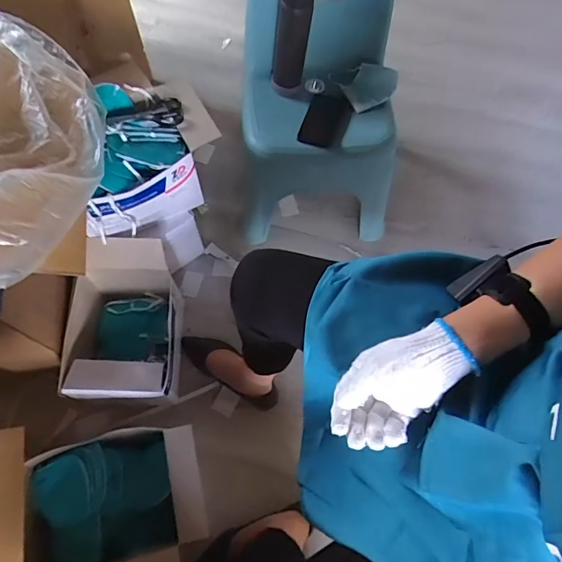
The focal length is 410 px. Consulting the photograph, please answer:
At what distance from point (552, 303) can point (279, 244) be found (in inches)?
31.94

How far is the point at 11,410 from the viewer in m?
0.953

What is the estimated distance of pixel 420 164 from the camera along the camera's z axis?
136.2 cm

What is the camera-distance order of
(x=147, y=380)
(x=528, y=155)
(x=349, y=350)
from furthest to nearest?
(x=528, y=155) → (x=147, y=380) → (x=349, y=350)

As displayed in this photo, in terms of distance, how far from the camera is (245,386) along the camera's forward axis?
908 millimetres

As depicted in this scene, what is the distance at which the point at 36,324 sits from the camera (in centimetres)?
82.2

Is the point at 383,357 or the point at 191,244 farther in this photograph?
the point at 191,244

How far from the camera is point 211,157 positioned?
127.5cm

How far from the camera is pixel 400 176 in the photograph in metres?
1.347

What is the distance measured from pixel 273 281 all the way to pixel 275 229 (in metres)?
0.584

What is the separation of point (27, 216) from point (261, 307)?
32.7 centimetres

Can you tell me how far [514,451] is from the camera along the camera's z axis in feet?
1.190

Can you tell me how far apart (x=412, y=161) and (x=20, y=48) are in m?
1.085

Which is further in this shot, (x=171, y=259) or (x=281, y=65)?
(x=171, y=259)

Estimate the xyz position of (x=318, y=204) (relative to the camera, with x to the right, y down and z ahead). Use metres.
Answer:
(0.110, -0.223, 1.209)

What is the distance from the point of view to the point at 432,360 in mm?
420

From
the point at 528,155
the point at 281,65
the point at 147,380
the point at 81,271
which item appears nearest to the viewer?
the point at 81,271

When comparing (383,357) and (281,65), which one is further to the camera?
(281,65)

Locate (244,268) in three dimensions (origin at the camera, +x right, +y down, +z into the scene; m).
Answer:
(-0.054, -0.018, 0.612)

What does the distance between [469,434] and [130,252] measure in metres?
0.740

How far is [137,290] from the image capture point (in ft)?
3.326

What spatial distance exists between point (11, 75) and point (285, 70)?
55.4cm

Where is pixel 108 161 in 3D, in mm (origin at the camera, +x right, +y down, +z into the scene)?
(-328, -227, 785)
